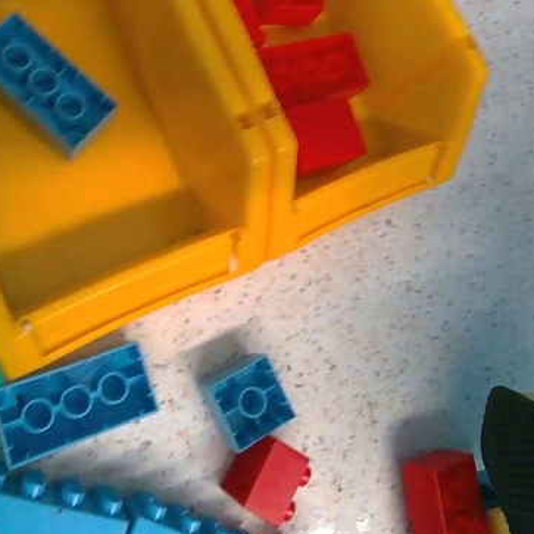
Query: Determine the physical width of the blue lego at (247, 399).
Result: 3.3cm
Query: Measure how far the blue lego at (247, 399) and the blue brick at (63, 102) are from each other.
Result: 16.0cm
